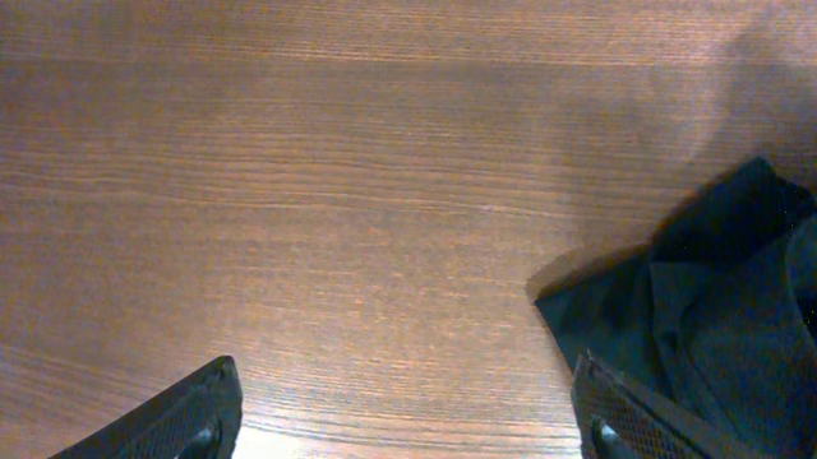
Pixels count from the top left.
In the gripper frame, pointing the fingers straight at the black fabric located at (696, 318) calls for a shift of 7 inches right and 4 inches down.
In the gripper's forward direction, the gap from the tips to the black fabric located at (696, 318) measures 6 inches.
